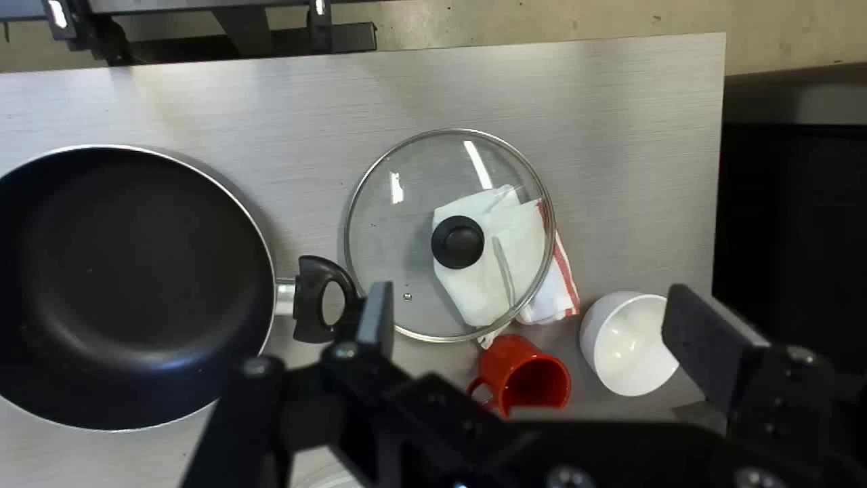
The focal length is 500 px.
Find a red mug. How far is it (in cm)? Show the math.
Position in the image: (511, 366)
Edge pixels: (479, 355), (564, 407)
Size in pixels = sqrt((564 - 479)^2 + (407 - 355)^2) = 100 px
True size: about 11.6 cm
Distance from the camera = focal length * true size / size in pixels = 500 * 11.6 / 100 = 58.0 cm
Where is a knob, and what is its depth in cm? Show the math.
Position in the image: (458, 242)
Edge pixels: (457, 215), (457, 269)
Size in pixels = 269 - 215 = 54 px
True size: about 5.9 cm
Distance from the camera = focal length * true size / size in pixels = 500 * 5.9 / 54 = 54.6 cm
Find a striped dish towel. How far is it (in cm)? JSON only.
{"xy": [552, 295], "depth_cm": 60.2}
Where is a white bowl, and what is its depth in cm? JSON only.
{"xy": [626, 346], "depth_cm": 64.4}
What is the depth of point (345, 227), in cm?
54.7
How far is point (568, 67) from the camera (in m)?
0.578
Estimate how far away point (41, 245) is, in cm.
47.5
